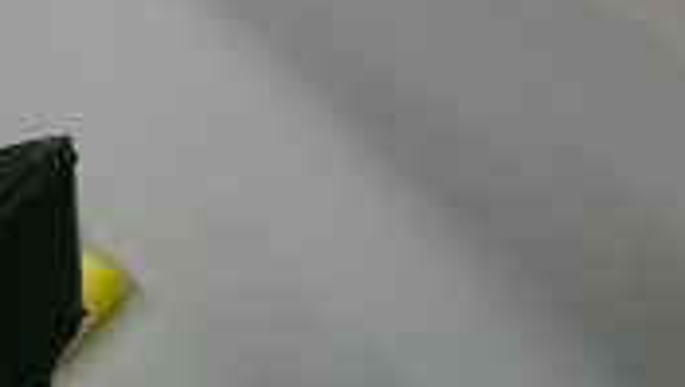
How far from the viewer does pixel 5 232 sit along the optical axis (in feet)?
0.250

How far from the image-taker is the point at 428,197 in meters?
0.184

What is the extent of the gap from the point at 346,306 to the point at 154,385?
0.039m

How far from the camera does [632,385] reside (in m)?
0.161

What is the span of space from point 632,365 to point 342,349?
55mm

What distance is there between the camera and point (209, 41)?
0.212 meters

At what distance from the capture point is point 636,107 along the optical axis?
19.5cm

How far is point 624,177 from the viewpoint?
0.185m

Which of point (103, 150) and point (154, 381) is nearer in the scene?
point (154, 381)

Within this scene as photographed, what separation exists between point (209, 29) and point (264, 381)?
9.4 cm

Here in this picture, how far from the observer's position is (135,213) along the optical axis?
0.185 metres

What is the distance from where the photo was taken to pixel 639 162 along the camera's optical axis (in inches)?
7.37

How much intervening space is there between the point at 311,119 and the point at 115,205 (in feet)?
0.157

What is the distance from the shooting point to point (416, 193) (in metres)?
0.185

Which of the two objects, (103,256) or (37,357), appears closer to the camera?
(37,357)

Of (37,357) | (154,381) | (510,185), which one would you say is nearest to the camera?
(37,357)

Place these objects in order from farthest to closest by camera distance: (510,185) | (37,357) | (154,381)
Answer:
1. (510,185)
2. (154,381)
3. (37,357)

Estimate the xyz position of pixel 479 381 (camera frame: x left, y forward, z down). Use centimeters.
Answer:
(-2.6, 16.2, 3.5)

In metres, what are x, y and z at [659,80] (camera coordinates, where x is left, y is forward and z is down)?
(-0.075, 0.200, -0.027)

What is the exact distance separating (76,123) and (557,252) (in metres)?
0.113

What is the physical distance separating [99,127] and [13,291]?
0.126 metres

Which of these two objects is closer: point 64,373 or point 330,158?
point 64,373

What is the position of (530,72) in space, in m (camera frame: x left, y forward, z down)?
(-0.045, 0.202, -0.029)
